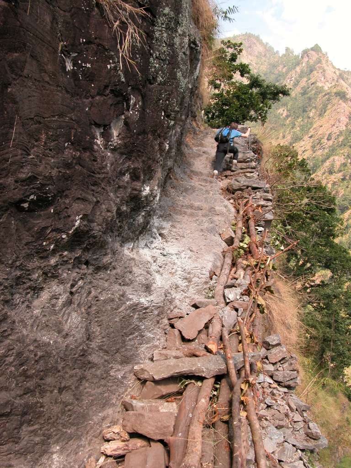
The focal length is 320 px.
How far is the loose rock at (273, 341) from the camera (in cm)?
409.4
